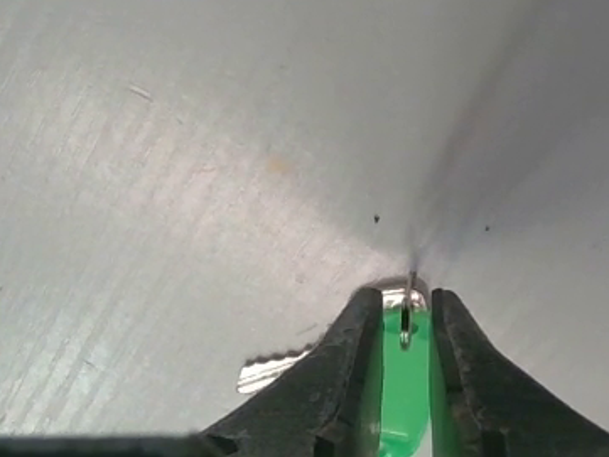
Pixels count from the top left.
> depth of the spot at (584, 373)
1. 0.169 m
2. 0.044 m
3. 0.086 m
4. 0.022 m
1
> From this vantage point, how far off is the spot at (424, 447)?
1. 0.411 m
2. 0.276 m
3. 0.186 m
3
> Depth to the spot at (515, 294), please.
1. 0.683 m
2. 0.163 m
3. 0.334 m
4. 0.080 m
2
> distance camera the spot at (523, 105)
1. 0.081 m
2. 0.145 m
2
